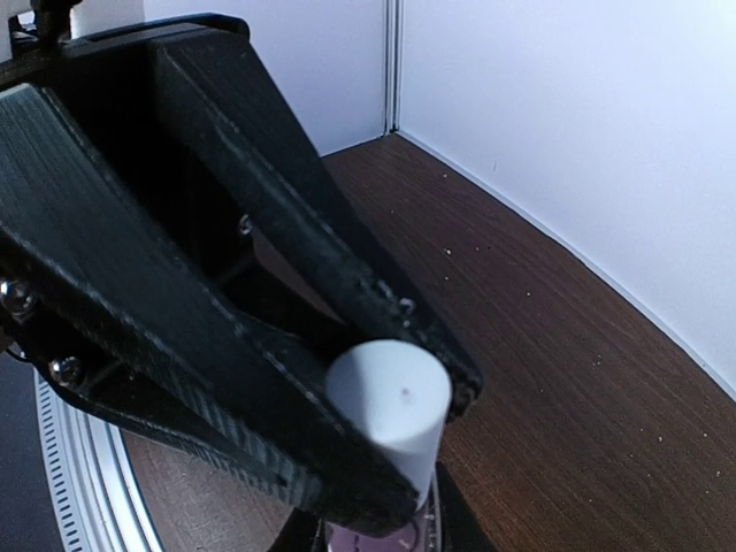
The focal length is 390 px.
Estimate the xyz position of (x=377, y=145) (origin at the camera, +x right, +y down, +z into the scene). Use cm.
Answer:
(1.0, -27.8, 82.0)

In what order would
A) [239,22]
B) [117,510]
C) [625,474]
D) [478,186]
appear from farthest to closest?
[478,186]
[625,474]
[117,510]
[239,22]

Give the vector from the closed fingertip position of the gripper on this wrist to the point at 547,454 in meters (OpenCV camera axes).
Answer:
(0.194, 0.149, 0.284)

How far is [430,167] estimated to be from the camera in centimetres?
76.0

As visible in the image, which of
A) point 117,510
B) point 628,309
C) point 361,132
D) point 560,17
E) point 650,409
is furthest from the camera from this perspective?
point 361,132

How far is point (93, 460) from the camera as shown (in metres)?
0.35

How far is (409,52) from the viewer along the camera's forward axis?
2.433 feet

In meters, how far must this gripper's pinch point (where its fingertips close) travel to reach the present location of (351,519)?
0.06

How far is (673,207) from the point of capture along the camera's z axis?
433mm

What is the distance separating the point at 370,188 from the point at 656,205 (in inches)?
19.21

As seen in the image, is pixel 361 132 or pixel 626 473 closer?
pixel 626 473

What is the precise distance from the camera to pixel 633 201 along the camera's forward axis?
48.8 centimetres

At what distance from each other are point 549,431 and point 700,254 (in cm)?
33.5

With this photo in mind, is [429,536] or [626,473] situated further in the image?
[626,473]

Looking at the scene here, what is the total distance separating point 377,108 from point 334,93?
0.13 meters

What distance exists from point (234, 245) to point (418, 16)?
0.78 m

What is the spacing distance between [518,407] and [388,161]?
54.4 cm

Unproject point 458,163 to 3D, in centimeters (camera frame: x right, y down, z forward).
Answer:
(17.5, -22.5, 77.0)

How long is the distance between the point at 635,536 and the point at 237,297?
47.8cm

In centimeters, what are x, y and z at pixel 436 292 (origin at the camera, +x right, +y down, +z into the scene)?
(8.8, 2.7, 53.9)

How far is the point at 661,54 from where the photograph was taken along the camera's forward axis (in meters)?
0.35

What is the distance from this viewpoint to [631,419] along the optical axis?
0.40 meters

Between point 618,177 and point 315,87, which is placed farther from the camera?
point 315,87

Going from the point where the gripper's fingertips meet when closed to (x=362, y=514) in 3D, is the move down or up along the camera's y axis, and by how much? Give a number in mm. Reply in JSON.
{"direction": "up", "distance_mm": 25}

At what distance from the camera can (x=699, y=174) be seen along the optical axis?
1.245 ft

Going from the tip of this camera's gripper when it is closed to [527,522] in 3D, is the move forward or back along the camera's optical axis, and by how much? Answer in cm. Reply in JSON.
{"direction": "forward", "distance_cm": 23.4}

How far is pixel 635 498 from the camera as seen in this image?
32.6 centimetres
